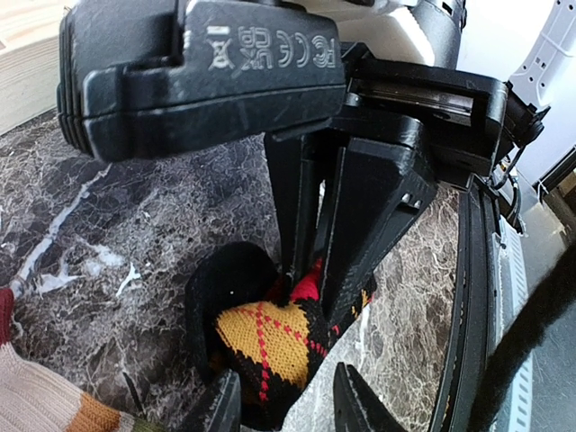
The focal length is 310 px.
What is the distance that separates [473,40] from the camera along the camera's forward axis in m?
0.491

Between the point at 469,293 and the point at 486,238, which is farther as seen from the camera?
the point at 486,238

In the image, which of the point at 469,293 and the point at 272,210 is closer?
the point at 272,210

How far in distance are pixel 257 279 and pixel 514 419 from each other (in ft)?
0.764

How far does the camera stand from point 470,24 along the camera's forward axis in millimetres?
475

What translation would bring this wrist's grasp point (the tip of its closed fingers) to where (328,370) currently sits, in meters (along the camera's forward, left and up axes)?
(0.047, -0.022, -0.022)

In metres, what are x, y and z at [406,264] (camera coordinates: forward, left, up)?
(0.210, -0.092, -0.034)

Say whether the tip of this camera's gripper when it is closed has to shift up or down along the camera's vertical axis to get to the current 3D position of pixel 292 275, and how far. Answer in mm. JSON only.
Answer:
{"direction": "up", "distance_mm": 30}

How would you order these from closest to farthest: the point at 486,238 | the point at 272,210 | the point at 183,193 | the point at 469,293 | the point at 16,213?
the point at 16,213 → the point at 183,193 → the point at 272,210 → the point at 469,293 → the point at 486,238

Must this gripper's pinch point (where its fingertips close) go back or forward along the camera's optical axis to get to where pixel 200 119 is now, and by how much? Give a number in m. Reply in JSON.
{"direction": "back", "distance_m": 0.056}

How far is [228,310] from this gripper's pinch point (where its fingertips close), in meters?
0.034

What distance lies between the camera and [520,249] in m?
0.321

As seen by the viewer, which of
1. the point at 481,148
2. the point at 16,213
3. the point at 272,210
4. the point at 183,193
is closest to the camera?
the point at 481,148

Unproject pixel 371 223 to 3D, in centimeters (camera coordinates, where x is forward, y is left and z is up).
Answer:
(9.3, -2.8, -0.2)

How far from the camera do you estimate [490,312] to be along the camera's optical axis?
0.219 metres

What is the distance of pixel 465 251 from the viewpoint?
0.258 meters

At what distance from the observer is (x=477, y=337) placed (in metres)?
0.196

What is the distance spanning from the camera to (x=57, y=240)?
120 millimetres

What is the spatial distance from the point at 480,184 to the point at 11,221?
492mm

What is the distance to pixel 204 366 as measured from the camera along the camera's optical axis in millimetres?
107

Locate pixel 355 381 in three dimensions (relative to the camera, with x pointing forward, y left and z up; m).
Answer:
(0.078, -0.021, -0.047)

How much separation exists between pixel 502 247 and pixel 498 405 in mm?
194

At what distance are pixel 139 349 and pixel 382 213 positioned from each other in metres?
0.108

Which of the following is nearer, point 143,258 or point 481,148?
point 481,148

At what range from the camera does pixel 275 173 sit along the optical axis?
0.360 feet

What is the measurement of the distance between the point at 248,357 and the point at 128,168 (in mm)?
127

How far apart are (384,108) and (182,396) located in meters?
0.132
